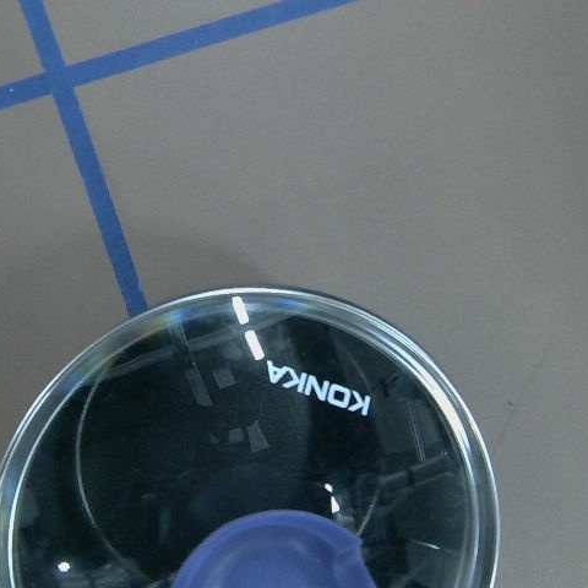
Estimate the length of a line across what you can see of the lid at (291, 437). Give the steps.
Actual size: about 17.1 cm
Endpoints: (15, 437), (479, 437)
Apparent size = 479 - 15 = 464 px
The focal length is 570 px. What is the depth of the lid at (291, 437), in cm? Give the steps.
Distance from the camera = focal length * actual size / apparent size = 570 * 17.1 / 464 = 21.0 cm
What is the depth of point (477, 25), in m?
0.283
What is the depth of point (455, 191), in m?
0.286
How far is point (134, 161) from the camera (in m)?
0.270
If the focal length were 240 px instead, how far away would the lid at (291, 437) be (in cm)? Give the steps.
Distance from the camera = focal length * actual size / apparent size = 240 * 17.1 / 464 = 8.8 cm
